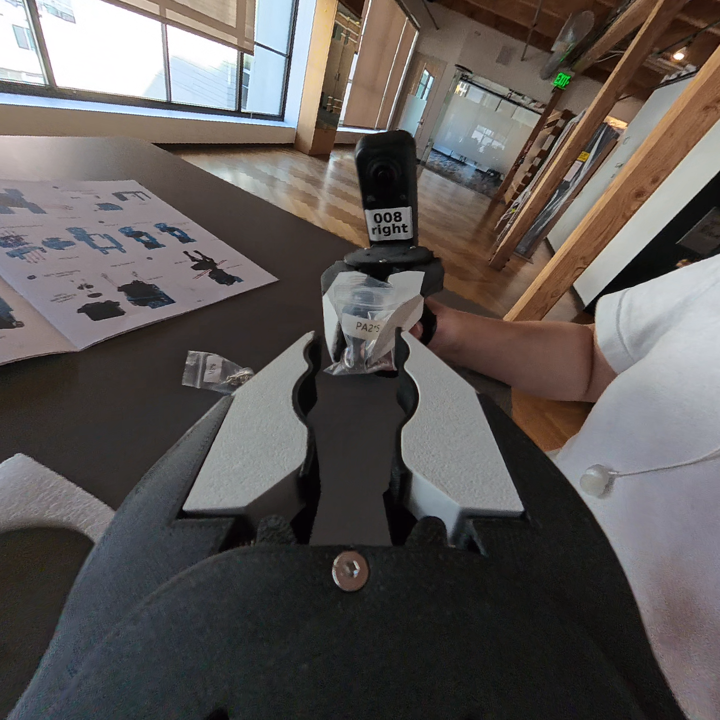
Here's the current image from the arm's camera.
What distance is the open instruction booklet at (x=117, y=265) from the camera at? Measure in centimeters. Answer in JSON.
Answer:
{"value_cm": 30.2}
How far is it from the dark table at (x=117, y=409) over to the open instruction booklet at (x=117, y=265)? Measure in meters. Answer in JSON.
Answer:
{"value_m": 0.179}
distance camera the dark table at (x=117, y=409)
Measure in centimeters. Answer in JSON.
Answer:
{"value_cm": 20.4}
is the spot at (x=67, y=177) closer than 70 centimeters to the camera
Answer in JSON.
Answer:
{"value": true}
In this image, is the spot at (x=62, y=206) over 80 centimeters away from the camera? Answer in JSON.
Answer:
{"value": false}
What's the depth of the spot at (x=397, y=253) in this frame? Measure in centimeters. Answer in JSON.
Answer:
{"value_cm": 25.2}
